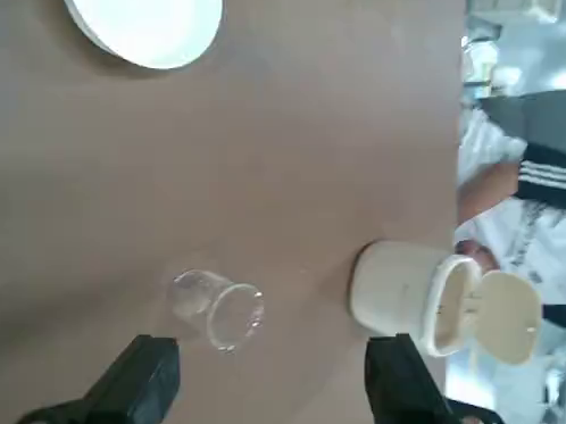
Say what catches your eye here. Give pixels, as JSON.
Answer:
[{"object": "measuring cup", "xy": [218, 310]}]

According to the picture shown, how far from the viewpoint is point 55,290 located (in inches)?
13.74

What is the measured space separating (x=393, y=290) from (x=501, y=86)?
39.96 inches

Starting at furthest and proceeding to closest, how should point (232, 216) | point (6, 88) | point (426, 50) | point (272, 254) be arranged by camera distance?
point (426, 50) > point (272, 254) > point (232, 216) > point (6, 88)

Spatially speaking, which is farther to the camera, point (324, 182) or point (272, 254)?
point (324, 182)

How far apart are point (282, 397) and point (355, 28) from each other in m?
0.47

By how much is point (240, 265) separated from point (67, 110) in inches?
8.90

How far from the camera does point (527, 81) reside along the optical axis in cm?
315.0

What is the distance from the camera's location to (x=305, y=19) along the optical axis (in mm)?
483

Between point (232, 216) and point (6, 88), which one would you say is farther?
point (232, 216)

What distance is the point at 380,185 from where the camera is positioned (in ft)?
2.07

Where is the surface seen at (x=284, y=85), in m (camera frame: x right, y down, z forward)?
(0.002, -0.138, 0.477)

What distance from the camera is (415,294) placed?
21.03 inches

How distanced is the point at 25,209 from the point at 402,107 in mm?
508

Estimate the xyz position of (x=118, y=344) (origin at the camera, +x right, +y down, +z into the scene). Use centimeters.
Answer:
(-14.4, 11.7, 39.3)

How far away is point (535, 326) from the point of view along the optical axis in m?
0.50

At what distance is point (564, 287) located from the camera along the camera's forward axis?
105.7 cm

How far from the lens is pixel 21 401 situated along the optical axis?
0.35m
